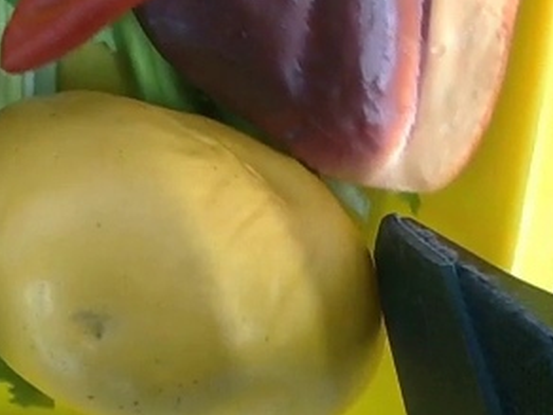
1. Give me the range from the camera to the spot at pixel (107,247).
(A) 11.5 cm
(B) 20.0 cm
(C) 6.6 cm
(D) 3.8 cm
(A) 11.5 cm
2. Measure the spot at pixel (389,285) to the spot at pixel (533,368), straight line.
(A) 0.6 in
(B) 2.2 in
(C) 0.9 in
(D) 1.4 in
(B) 2.2 in
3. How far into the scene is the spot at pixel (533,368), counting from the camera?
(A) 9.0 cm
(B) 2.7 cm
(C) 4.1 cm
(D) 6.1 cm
(A) 9.0 cm
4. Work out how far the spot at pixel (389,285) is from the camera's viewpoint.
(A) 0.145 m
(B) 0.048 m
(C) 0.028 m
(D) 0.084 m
(A) 0.145 m
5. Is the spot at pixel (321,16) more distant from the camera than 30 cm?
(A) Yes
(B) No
(B) No
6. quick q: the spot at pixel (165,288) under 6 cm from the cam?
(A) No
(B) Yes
(A) No
